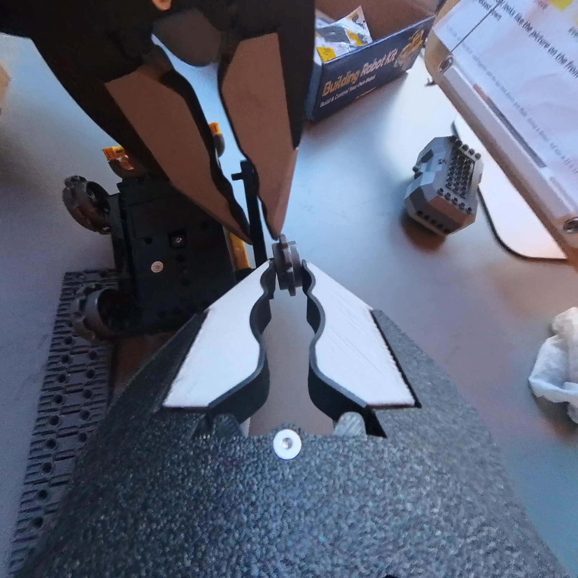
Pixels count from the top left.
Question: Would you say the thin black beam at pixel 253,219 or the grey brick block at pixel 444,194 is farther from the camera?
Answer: The grey brick block is further away.

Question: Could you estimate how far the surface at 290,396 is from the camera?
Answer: The camera is 175 millimetres from the surface at 290,396.

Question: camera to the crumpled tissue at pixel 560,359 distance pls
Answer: The crumpled tissue at pixel 560,359 sits about 203 millimetres away.

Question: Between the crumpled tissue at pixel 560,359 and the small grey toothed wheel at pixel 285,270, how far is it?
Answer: Around 248 millimetres.

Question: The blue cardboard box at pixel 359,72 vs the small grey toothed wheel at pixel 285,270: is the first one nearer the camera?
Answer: No.

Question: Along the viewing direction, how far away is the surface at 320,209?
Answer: I'd say 244 millimetres.

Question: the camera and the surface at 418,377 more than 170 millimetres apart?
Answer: No.

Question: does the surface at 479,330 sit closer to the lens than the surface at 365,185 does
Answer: Yes.

